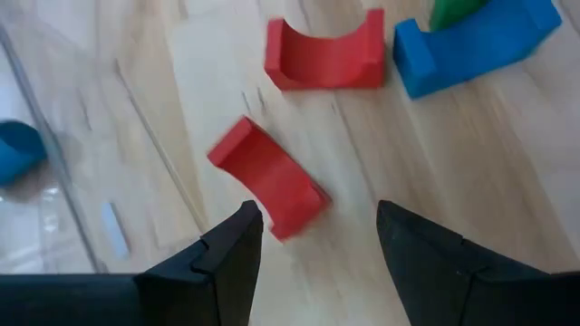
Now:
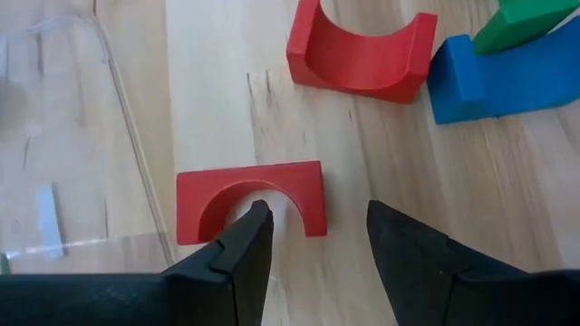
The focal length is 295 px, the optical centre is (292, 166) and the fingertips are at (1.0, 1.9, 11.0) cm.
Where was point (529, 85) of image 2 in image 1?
[485, 48]
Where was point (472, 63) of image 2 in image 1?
[422, 43]
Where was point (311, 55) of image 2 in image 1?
[286, 66]
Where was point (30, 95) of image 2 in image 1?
[82, 143]
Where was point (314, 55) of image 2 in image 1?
[290, 65]
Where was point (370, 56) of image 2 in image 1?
[337, 55]
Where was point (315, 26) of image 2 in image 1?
[285, 42]
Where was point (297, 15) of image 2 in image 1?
[268, 37]
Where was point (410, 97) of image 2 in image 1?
[378, 82]
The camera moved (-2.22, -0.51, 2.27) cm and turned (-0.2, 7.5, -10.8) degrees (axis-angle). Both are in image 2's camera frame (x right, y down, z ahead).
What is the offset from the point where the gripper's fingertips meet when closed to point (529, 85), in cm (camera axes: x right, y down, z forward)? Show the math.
Match in image 1: (485, 48)
Lens distortion: small
Without the rotation = (485, 48) rotated by (0.2, -7.5, 10.8) degrees = (451, 88)
Shift in x = 451 - 529 = -78 px
Pixels from centre = 451 - 292 = 159 px
Depth = (focal length * move right - pixels from centre * move ahead) / shift = (295 * (-2.22) - 159 * 2.27) / (-78) = (-654.9 - 360.93) / (-78) = -1015.83 / (-78) = 13.0 cm
Right of the camera ~ 10.6 cm
Down from the camera ~ -3.6 cm
Offset = (right, down, depth) - fingertips = (10.6, -3.6, 13.0) - (1.0, 1.9, 11.0) = (9.6, -5.5, 2.0) cm
If I closed now, would that point be between the fingertips? no
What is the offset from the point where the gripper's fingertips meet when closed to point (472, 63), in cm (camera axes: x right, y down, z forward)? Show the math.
Match in image 1: (422, 43)
Lens distortion: small
Without the rotation = (422, 43) rotated by (0.2, -7.5, 10.8) degrees = (398, 70)
Shift in x = 398 - 472 = -74 px
Pixels from centre = 398 - 292 = 106 px
Depth = (focal length * move right - pixels from centre * move ahead) / shift = (295 * (-2.22) - 106 * 2.27) / (-74) = (-654.9 - 240.62) / (-74) = -895.52 / (-74) = 12.1 cm
Right of the camera = (x - centre x) * depth / focal length = (472 - 292) * 12.1 / 295 = 7.4 cm
Down from the camera = (y - centre y) * depth / focal length = (63 - 166) * 12.1 / 295 = -4.2 cm
Offset = (right, down, depth) - fingertips = (7.4, -4.2, 12.1) - (1.0, 1.9, 11.0) = (6.4, -6.1, 1.1) cm
If I closed now, would that point be between the fingertips? no
